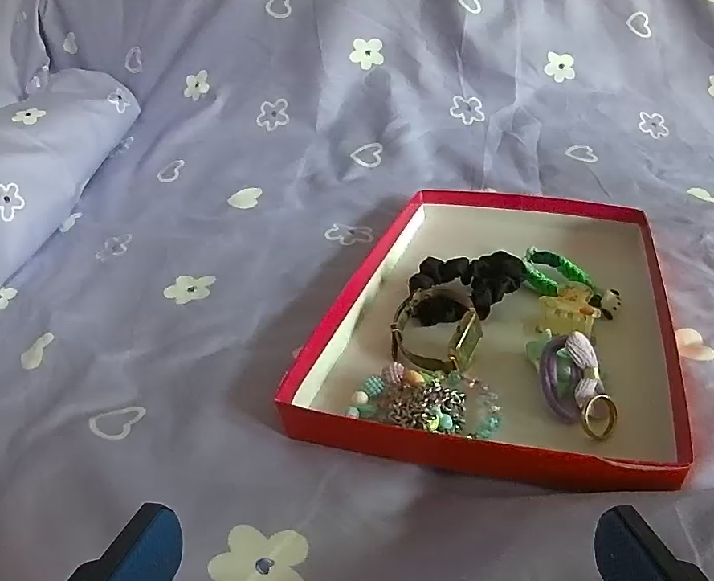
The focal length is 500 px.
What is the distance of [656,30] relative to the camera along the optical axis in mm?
522

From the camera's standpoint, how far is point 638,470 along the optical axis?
18.1 cm

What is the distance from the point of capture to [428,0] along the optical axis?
0.539 meters

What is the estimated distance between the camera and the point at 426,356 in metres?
0.288

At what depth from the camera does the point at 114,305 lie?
38.6 centimetres

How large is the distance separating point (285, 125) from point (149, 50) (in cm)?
26.2

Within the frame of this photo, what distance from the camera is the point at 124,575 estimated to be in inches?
2.87

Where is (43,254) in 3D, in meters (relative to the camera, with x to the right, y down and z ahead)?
(-0.362, -0.055, 0.494)

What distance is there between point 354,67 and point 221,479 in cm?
50.9

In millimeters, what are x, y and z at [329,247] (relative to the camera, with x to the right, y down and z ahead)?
(-23, -36, 421)

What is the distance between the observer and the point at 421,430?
0.727 feet

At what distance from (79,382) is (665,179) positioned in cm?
58.3

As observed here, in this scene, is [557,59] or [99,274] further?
[557,59]

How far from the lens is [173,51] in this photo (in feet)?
2.018

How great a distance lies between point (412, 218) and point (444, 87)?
0.230 metres

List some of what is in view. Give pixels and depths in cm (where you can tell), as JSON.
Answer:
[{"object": "lilac duvet", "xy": [493, 40], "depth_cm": 54.2}, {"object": "red tray", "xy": [671, 354], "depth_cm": 25.0}, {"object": "metal chain", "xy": [426, 403]}]

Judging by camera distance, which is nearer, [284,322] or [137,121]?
[284,322]

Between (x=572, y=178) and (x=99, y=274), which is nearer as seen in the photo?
(x=99, y=274)
